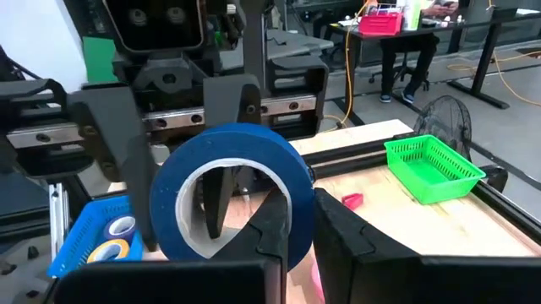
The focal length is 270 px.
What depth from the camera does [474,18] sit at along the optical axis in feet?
7.281

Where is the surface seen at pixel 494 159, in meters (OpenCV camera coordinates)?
(1.566, 0.047, 1.933)

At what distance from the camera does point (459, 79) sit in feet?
10.414

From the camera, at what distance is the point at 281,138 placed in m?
0.103

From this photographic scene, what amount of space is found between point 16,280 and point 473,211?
5.068 ft

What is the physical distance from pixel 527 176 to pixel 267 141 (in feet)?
7.671

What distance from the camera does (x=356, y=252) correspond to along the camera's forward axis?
6.0 centimetres

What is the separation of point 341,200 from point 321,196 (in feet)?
1.441

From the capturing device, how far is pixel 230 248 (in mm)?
62

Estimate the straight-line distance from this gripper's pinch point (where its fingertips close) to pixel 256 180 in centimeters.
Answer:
46.2

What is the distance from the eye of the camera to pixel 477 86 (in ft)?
9.184

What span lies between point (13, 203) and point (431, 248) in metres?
0.789

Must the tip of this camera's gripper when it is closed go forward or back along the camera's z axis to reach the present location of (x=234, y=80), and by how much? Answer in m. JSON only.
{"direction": "forward", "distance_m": 0.027}

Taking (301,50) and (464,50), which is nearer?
(301,50)

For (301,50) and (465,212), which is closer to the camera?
(465,212)

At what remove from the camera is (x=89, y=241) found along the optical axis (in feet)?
1.502

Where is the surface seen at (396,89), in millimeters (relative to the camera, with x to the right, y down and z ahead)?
(1356, -705, 3067)

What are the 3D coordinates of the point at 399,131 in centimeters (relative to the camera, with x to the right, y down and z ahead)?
(32.8, -5.6, 72.2)

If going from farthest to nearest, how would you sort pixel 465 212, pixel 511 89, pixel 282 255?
pixel 511 89
pixel 465 212
pixel 282 255

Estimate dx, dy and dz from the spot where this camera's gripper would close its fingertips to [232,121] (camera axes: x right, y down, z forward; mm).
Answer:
(-31, -34, 23)

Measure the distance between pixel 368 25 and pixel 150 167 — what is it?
7.619ft

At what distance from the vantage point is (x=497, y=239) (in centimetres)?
42.5

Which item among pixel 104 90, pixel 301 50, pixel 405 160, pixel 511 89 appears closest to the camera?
pixel 104 90

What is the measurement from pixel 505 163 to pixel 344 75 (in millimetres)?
2130

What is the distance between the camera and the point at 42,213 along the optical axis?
1.722 feet

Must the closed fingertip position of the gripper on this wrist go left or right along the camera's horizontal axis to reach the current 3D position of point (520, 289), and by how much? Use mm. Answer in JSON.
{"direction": "right", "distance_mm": 23}

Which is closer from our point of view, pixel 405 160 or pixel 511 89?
pixel 405 160
